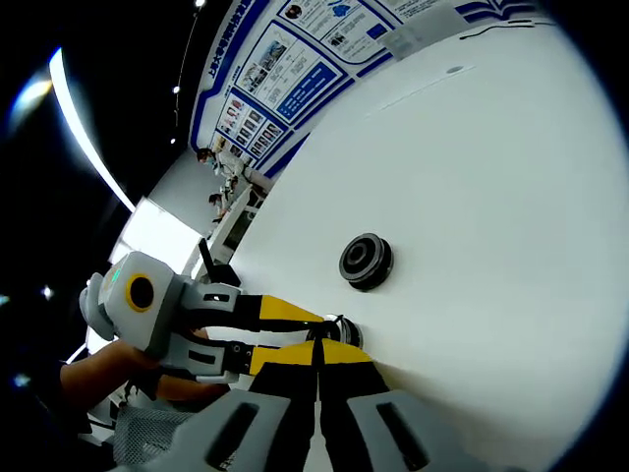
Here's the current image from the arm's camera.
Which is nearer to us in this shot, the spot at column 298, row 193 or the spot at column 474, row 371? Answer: the spot at column 474, row 371
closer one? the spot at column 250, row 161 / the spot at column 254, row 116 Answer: the spot at column 254, row 116
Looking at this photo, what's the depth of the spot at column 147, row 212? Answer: approximately 118.0 inches
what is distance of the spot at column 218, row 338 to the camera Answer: approximately 13.9 inches
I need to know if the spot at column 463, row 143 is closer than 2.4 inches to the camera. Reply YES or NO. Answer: NO
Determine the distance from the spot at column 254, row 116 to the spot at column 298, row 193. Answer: approximately 107.6 inches
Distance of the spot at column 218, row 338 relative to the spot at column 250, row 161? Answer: approximately 142.6 inches
